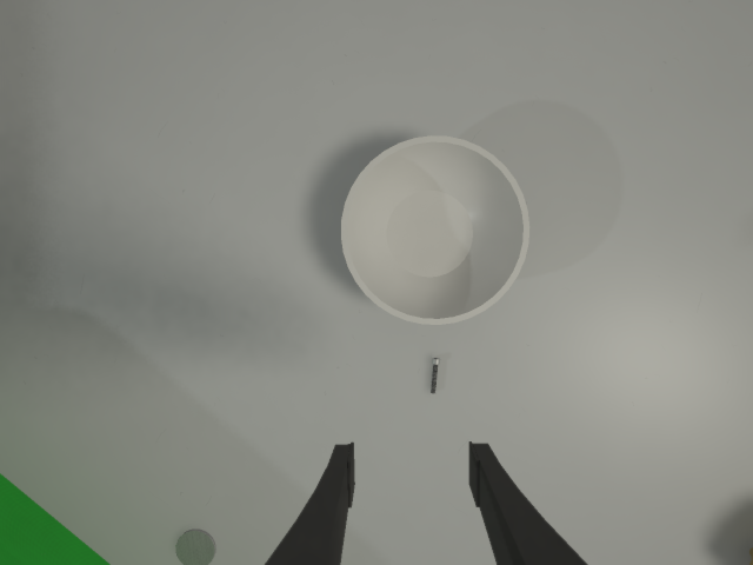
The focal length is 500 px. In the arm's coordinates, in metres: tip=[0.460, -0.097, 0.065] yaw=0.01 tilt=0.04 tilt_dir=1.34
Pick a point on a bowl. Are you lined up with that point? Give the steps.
Bowl: at (434, 230)
Going straight down, the gripper lands at: (401, 379)
Offset right in the image ≈ 0.019 m
Offset up in the image ≈ 0.083 m
Image right, in the arm's axes = (cos(yaw), sin(yaw)) = (cos(0.01), sin(0.01)) = (1.000, 0.010)
Image up, in the arm's axes = (-sin(yaw), cos(yaw)) = (-0.010, 1.000)
Move = offset right · image right + offset up · image up = 0.019 · (1.000, 0.010) + 0.083 · (-0.010, 1.000) = (0.018, 0.083) m
Target = tip + move = (0.460, -0.097) + (0.018, 0.083) = (0.478, -0.014) m
Length of the move = √(0.018² + 0.083²) = 0.085 m
Lined up (within 0.02 m)? 0.085 ≥ 0.02, so no
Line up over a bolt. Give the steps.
Bolt: at (434, 374)
Going straight down, the gripper lands at: (401, 379)
Offset right in the image ≈ 0.018 m
Offset up in the image ≈ 0.003 m
Image right, in the arm's axes = (cos(yaw), sin(yaw)) = (cos(0.01), sin(0.01)) = (1.000, 0.010)
Image up, in the arm's axes = (-sin(yaw), cos(yaw)) = (-0.010, 1.000)
Move = offset right · image right + offset up · image up = 0.018 · (1.000, 0.010) + 0.003 · (-0.010, 1.000) = (0.018, 0.003) m
Target = tip + move = (0.460, -0.097) + (0.018, 0.003) = (0.478, -0.094) m
Length of the move = √(0.018² + 0.003²) = 0.018 m
Lined up already (within 0.02 m)? 0.018 < 0.02, so yes
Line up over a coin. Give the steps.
Coin: at (195, 547)
Going straight down, the gripper lands at: (401, 379)
Offset right in the image ≈ -0.120 m
Offset up in the image ≈ -0.096 m
Image right, in the arm's axes = (cos(yaw), sin(yaw)) = (cos(0.01), sin(0.01)) = (1.000, 0.010)
Image up, in the arm's axes = (-sin(yaw), cos(yaw)) = (-0.010, 1.000)
Move = offset right · image right + offset up · image up = -0.120 · (1.000, 0.010) + (-0.096) · (-0.010, 1.000) = (-0.119, -0.097) m
Target = tip + move = (0.460, -0.097) + (-0.119, -0.097) = (0.341, -0.194) m
Length of the move = √((-0.119)² + (-0.097)²) = 0.154 m
Lined up already (within 0.02 m)? 0.154 ≥ 0.02, so no
